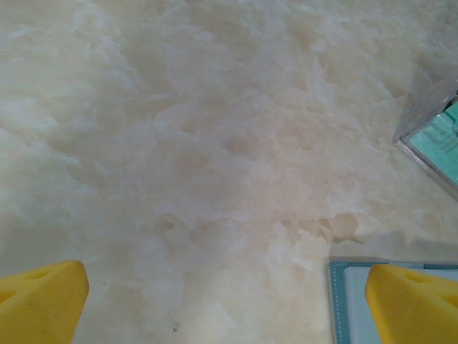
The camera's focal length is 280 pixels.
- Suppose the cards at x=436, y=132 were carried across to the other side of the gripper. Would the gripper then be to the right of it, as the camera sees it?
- Yes
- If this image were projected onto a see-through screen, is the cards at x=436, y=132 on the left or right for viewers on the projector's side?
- Right
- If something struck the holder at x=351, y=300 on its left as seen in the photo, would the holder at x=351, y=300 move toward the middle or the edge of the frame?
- The edge
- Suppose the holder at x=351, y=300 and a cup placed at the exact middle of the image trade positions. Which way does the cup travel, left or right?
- Right
